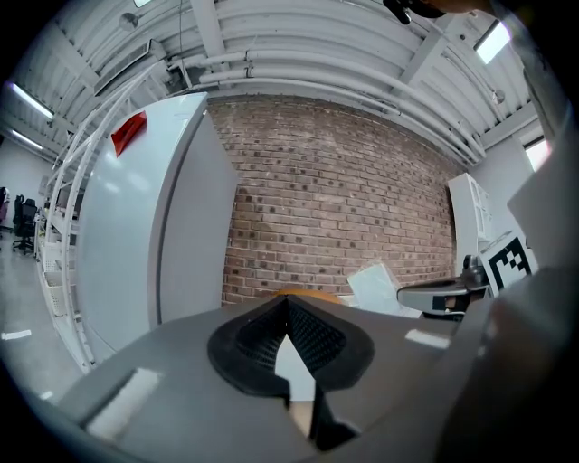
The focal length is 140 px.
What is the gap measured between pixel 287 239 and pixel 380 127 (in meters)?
1.501

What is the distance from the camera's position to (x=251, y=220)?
2.809 feet

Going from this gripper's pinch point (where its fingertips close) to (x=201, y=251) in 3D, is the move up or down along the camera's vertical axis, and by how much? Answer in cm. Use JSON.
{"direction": "down", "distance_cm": 3.3}

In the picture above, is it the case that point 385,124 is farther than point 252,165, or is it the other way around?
point 385,124

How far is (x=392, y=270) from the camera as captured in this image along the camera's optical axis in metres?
0.855

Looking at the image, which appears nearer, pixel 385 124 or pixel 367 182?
pixel 367 182

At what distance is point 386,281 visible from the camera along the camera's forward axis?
6.99 inches

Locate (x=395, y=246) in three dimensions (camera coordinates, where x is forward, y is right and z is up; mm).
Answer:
(883, 835, -129)

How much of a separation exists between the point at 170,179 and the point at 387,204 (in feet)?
4.174

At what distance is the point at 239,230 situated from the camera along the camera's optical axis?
33.20 inches

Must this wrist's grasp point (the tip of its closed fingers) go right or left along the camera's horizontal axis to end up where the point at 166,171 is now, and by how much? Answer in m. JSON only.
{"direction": "left", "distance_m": 0.294}

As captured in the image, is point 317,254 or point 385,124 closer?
point 317,254

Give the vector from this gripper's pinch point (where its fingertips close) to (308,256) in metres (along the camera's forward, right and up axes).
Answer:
(0.733, 0.124, -0.115)

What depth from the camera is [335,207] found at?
2.941ft

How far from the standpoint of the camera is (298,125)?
3.252ft

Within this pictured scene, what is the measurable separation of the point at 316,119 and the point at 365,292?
1.374 m

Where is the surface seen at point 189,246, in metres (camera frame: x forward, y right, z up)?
(0.397, -0.325, -0.056)

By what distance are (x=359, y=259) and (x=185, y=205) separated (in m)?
0.987

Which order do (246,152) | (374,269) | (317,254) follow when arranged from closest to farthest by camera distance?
(374,269) → (317,254) → (246,152)

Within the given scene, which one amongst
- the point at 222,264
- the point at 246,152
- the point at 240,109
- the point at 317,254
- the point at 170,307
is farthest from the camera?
the point at 240,109

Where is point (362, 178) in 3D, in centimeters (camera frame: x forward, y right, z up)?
(94.5, 58.4, 39.8)

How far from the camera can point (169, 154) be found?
24.6 cm

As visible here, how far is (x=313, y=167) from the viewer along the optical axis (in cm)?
93.2

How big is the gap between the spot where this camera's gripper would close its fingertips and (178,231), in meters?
0.395

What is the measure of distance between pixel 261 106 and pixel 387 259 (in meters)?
1.713

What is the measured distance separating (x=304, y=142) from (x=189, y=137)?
89.4cm

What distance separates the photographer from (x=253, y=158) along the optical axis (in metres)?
0.921
